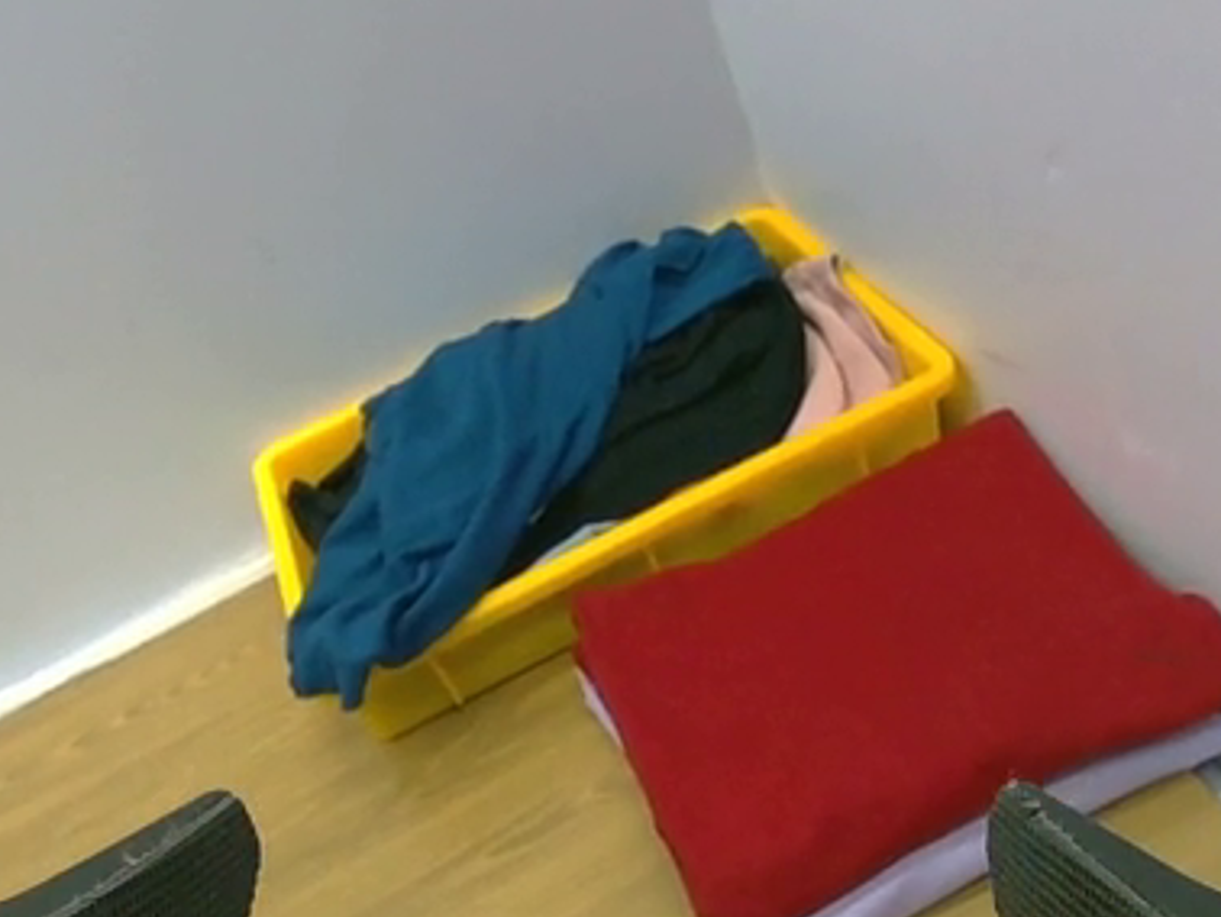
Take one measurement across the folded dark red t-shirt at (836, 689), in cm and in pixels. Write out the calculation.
Real size ≈ 24.0 cm
Endpoints: (640, 781), (1129, 553)
Size in pixels = sqrt((1129 - 640)^2 + (781 - 553)^2) = 540 px
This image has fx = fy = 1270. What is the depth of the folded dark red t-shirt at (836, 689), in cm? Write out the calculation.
Distance = focal length * real size / size in pixels = 1270 * 24.0 / 540 = 56.4 cm
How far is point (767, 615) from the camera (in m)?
0.595
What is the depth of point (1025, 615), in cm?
55.4
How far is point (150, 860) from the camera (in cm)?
12.1
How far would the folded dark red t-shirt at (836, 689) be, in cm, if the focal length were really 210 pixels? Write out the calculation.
Distance = focal length * real size / size in pixels = 210 * 24.0 / 540 = 9.3 cm
